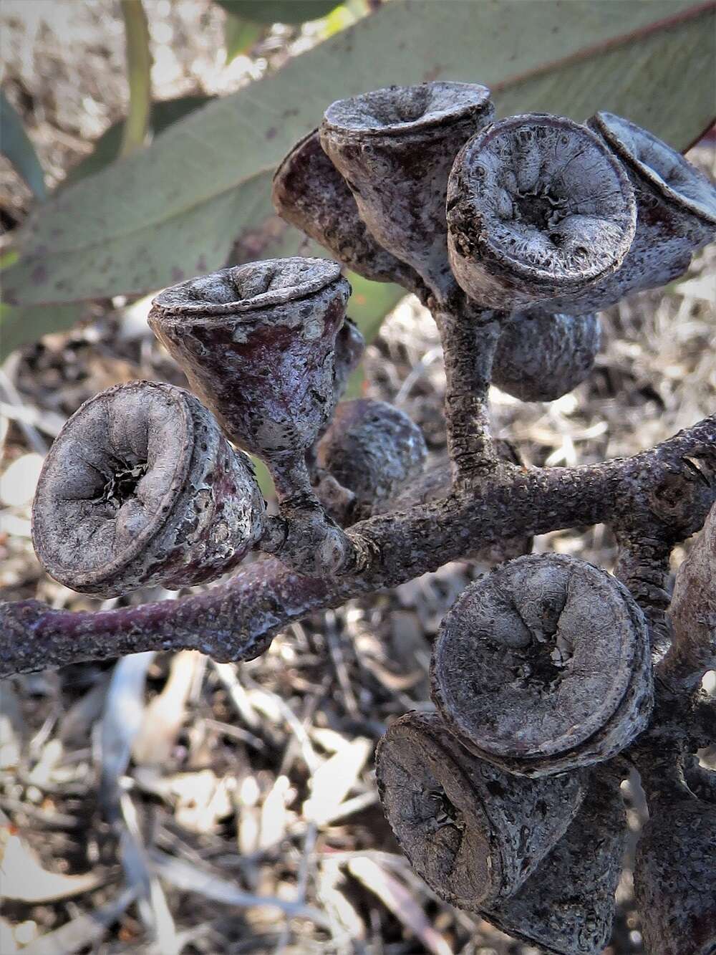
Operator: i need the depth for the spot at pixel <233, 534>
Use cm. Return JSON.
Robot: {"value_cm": 8.9}
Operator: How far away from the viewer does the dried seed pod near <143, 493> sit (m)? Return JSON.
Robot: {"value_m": 0.086}
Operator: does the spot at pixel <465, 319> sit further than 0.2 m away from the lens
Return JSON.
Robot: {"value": false}
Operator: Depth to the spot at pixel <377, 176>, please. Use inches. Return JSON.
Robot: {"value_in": 3.8}
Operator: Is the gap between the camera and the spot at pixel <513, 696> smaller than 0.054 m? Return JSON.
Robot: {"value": false}
